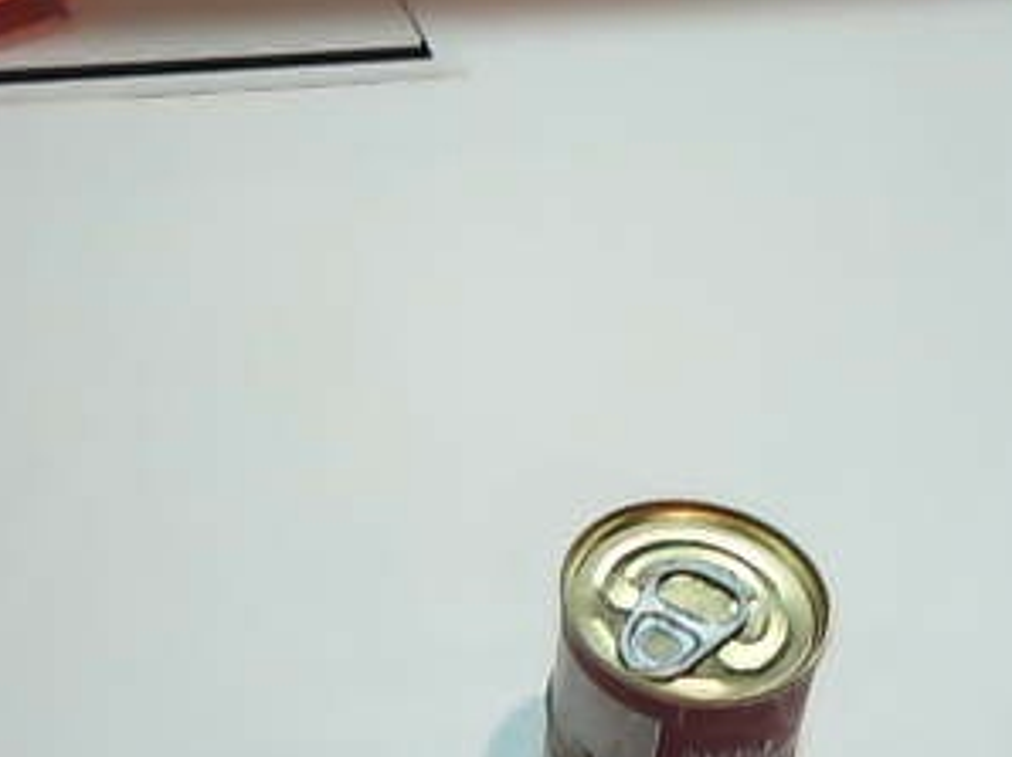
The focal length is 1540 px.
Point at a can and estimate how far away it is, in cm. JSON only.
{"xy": [691, 609], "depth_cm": 30.6}
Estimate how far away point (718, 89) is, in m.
0.646
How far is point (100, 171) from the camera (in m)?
0.559
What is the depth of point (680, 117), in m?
0.624
